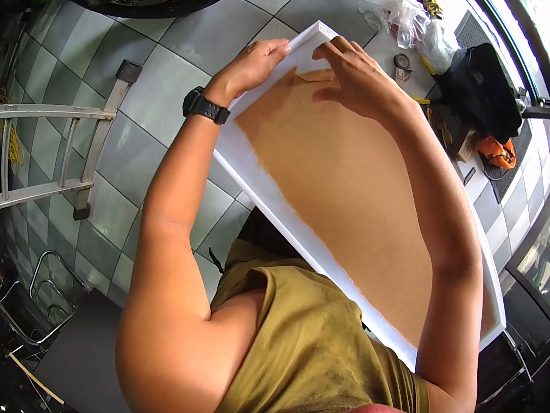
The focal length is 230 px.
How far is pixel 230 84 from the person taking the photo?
27.0 cm

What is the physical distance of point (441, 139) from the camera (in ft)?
2.302

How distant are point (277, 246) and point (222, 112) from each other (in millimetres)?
252

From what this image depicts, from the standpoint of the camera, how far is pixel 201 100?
0.271 m

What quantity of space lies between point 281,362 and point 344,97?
309mm

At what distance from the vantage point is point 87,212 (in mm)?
822

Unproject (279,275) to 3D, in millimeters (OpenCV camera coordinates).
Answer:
(6, 91, 289)

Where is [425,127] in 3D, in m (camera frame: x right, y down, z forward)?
(0.183, -0.094, 0.217)

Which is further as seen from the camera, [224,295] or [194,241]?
[194,241]

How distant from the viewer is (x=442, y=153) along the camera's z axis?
217mm

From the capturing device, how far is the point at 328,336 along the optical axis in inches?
8.36

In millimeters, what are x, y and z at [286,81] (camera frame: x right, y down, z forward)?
(22, -217, 349)

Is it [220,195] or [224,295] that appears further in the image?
[220,195]

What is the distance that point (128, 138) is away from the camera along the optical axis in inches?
28.21

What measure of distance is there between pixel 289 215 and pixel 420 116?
0.264 m

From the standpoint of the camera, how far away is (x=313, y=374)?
0.158m

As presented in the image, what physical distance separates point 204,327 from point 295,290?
0.412ft

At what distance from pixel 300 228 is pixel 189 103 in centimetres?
27.4

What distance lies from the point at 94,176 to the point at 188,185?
0.809m

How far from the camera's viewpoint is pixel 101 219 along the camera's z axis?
33.59 inches
